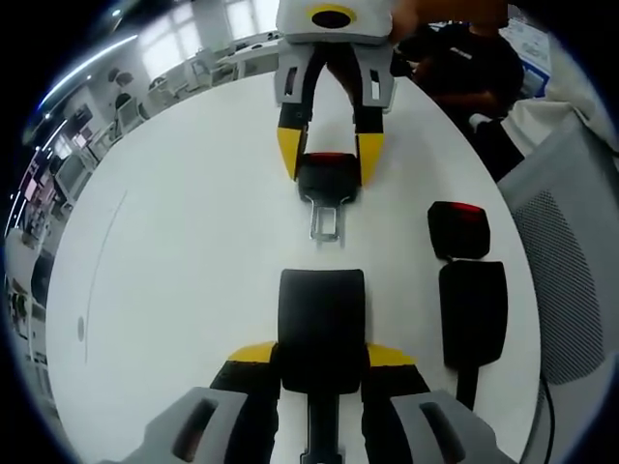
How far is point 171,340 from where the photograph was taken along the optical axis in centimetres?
12.9

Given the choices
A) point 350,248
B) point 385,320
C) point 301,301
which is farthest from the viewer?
point 350,248

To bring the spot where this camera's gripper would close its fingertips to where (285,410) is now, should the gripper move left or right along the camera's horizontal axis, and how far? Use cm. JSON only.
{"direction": "left", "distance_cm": 2.5}

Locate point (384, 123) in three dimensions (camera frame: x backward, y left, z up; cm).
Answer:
(-23.3, -9.1, 16.7)

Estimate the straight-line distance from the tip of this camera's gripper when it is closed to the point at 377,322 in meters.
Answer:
0.041

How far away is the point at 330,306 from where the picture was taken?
104mm

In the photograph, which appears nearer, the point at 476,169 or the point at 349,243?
the point at 349,243

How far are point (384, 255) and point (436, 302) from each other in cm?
5.5

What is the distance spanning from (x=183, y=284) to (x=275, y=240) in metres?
0.093

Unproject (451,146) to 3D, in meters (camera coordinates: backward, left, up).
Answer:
(-0.211, -0.181, 0.135)

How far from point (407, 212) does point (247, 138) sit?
0.216 m

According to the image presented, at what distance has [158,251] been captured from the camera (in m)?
0.167

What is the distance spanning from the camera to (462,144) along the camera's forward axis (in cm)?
21.5

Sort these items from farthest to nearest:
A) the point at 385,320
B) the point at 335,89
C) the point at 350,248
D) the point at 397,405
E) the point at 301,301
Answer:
the point at 335,89 > the point at 350,248 > the point at 385,320 > the point at 301,301 > the point at 397,405

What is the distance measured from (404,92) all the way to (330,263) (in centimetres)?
38.0

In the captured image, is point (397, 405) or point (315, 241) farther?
point (315, 241)

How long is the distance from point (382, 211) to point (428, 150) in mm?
125

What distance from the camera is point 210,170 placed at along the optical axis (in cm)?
21.1

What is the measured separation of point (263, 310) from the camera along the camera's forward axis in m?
0.139

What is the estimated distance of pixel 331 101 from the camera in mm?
269

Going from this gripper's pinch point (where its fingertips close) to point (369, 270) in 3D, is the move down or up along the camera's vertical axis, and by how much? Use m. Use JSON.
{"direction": "up", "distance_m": 0.041}

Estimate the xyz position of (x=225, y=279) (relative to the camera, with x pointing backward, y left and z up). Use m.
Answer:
(-0.151, 0.073, -0.027)

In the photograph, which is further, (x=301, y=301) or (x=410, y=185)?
(x=410, y=185)

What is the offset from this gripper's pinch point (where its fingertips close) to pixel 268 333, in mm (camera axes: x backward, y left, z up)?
(-16, 38, -2)

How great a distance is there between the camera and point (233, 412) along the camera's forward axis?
0.046 meters

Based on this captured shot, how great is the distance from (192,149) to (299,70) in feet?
0.679

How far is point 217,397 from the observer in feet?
0.168
